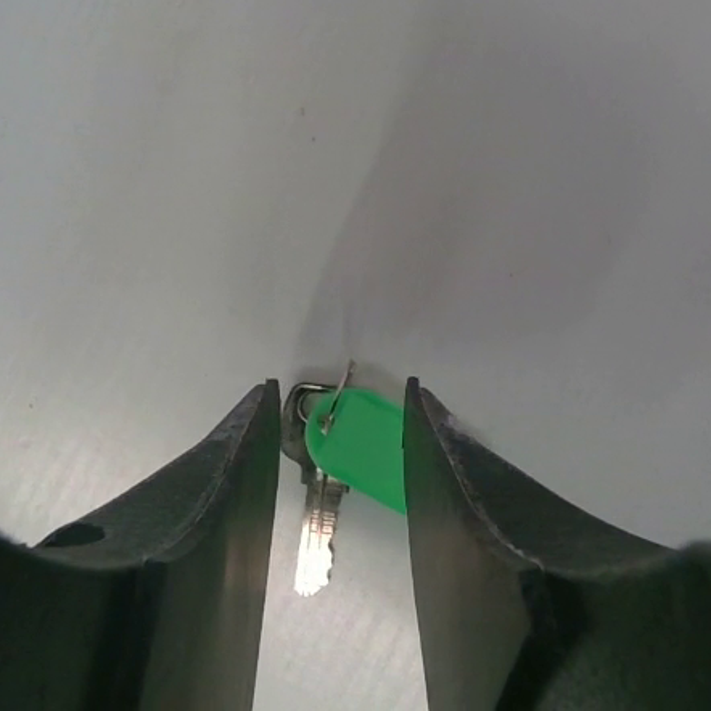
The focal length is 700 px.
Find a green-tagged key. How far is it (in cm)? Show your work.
Position in the image: (357, 449)
Endpoints: (352, 388), (356, 489)
Span in pixels = sqrt((356 - 352)^2 + (489 - 388)^2) = 101 px
True span ≈ 2.4 cm
Distance from the camera = focal length * true span / span in pixels = 700 * 2.4 / 101 = 16.6 cm
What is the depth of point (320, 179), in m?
0.163
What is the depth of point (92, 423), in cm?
17.1
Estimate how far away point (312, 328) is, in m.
0.166
